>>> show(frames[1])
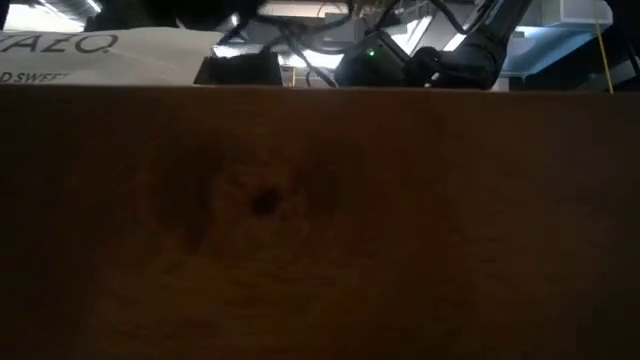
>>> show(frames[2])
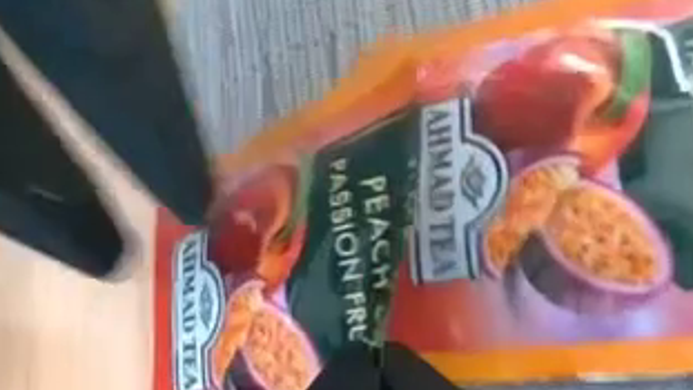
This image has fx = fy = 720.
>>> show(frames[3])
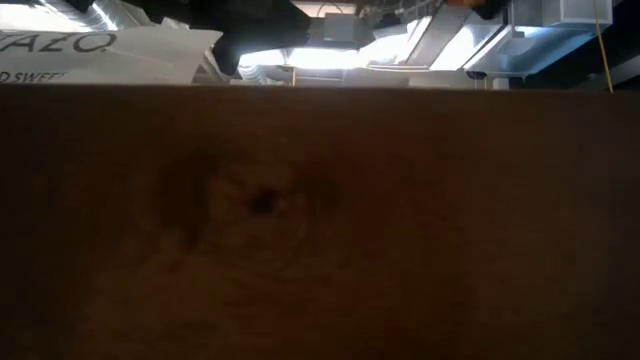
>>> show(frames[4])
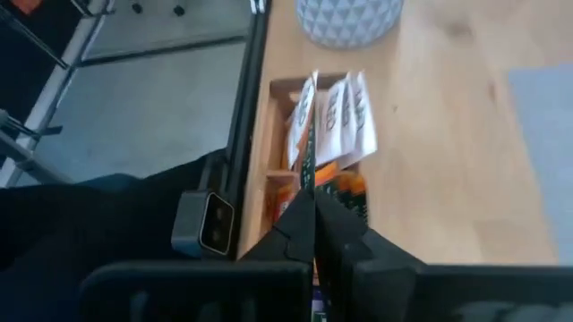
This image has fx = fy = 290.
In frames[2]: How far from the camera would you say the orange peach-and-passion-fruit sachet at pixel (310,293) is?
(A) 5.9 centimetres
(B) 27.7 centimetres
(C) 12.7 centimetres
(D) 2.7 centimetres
C

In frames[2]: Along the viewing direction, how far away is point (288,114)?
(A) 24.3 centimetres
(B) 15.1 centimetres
B

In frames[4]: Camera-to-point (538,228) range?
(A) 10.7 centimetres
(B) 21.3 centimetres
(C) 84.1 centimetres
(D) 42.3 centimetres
B

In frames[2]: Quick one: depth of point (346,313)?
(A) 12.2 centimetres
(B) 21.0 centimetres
A

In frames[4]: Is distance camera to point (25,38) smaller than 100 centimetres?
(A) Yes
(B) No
B

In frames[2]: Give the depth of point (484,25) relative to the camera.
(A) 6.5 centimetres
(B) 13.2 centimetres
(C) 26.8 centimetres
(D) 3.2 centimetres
B

